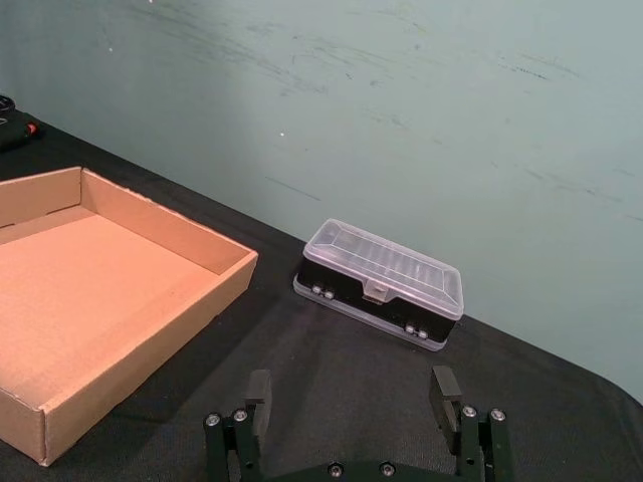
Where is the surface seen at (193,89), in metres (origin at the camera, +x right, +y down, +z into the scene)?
(-0.243, -0.291, 0.752)

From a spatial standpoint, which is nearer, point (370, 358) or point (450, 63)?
point (370, 358)

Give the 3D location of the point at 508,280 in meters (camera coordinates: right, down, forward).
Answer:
(0.323, 0.067, 0.678)

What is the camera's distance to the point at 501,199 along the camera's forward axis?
0.63m

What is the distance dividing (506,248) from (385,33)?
0.40 meters

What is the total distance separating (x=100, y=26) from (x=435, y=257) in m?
0.79

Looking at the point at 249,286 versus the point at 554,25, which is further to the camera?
the point at 554,25

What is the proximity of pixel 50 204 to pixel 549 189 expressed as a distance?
64.9 cm

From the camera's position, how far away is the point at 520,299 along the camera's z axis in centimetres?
68.2

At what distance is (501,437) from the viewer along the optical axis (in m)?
0.12

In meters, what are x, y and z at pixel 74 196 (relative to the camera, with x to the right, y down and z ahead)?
(-0.239, -0.044, 0.382)

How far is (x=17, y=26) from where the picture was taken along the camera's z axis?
2.757 feet

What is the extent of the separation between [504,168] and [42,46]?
95.7cm

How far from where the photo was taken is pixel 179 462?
211mm

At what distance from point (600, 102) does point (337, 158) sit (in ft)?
1.30

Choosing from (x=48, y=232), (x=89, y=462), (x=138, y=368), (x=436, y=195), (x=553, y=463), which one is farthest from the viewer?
(x=436, y=195)

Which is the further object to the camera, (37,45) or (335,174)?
(37,45)

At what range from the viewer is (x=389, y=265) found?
0.38 metres

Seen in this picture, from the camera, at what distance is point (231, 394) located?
0.26m

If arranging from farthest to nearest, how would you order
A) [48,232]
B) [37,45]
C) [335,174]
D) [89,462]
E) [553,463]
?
[37,45], [335,174], [48,232], [553,463], [89,462]

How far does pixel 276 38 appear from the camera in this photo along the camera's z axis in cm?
66.6

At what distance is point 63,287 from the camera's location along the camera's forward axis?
0.951ft

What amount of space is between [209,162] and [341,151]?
0.28 metres
